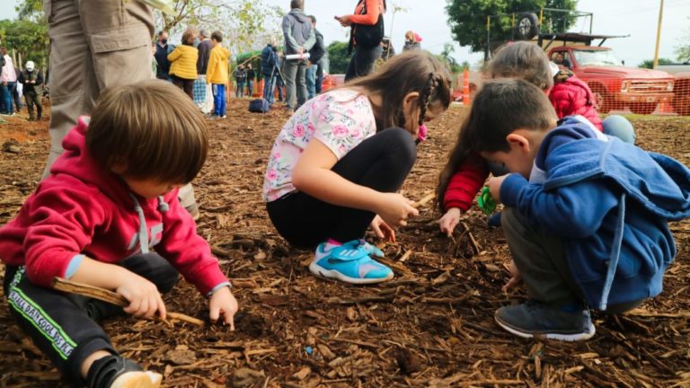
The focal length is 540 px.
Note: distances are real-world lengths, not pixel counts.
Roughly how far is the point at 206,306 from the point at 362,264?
621 mm

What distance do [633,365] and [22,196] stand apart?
346cm

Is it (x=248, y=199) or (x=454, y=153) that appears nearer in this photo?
(x=454, y=153)

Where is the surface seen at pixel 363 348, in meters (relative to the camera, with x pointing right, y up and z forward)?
(0.06, -0.47, 1.66)

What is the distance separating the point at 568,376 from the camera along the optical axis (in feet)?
5.01

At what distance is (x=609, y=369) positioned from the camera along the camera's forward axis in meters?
1.57

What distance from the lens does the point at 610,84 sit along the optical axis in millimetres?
12477

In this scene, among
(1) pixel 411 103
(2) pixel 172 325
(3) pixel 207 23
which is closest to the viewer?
(2) pixel 172 325

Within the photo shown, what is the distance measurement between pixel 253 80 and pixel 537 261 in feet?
82.8

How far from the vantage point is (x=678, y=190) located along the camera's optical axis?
1.54 metres

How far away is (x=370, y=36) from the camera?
6324 millimetres

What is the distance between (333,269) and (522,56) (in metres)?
1.50

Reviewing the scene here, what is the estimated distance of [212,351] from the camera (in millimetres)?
1604

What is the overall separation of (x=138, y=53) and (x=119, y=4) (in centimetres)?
24

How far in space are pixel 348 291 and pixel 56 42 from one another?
6.44 ft

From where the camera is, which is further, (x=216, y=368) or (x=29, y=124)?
(x=29, y=124)

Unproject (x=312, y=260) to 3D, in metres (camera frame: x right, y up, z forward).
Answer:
(-0.14, -0.29, 2.34)

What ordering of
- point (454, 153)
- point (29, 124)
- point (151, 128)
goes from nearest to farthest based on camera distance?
point (151, 128) → point (454, 153) → point (29, 124)

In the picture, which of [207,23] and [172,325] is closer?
[172,325]

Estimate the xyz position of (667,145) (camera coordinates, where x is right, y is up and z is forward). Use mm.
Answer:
(3505, 523, 5895)

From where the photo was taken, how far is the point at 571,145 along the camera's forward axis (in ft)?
5.13

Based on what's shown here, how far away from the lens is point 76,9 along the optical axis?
8.73ft

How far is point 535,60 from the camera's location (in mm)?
2734
